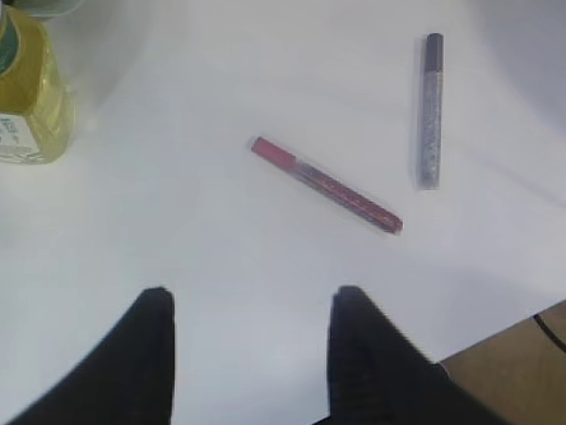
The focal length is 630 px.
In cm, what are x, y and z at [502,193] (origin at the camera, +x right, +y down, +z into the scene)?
(17.7, -1.6, 52.1)

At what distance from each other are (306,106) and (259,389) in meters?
0.216

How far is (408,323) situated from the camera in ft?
1.600

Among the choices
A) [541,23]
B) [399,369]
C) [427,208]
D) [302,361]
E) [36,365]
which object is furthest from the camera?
[541,23]

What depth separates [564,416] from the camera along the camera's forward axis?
4.595 feet

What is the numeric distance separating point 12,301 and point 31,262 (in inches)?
1.14

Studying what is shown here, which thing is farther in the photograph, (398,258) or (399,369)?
(398,258)

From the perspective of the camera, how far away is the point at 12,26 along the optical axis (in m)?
0.294

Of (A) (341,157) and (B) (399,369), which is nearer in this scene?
(B) (399,369)

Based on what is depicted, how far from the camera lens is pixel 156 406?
101 mm

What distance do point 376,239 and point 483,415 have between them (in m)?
0.414

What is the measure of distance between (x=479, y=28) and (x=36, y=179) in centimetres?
38.3

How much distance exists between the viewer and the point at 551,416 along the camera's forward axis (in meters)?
1.395

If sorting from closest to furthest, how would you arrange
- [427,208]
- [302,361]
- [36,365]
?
[36,365] → [302,361] → [427,208]

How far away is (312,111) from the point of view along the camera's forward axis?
19.52 inches

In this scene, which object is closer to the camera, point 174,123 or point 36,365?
point 36,365

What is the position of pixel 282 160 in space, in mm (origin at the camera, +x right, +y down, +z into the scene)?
(0, -40, 477)

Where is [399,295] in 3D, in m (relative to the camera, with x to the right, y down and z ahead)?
(0.088, 0.062, 0.489)

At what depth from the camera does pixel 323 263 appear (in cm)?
48.0

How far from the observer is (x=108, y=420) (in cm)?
7.6

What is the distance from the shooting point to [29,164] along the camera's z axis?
438 millimetres

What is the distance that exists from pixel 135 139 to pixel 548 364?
121.7 centimetres

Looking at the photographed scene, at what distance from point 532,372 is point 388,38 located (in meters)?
1.090
